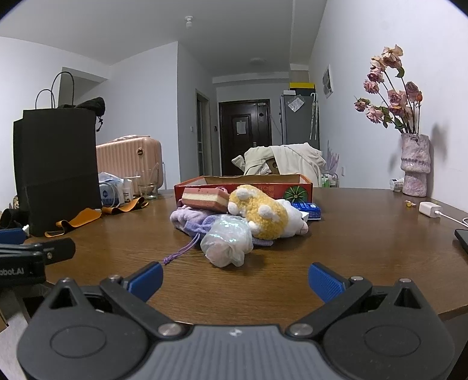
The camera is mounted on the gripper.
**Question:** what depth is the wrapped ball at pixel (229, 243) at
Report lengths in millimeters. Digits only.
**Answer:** 253

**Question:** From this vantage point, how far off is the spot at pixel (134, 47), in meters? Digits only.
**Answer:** 2.672

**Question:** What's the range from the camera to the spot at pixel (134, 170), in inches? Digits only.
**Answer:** 32.5

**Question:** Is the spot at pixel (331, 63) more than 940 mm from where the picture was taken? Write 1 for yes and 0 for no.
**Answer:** 1

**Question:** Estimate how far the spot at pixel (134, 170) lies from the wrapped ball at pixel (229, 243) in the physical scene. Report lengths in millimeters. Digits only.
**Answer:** 706

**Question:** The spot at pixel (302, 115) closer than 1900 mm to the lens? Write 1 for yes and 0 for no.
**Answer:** 0

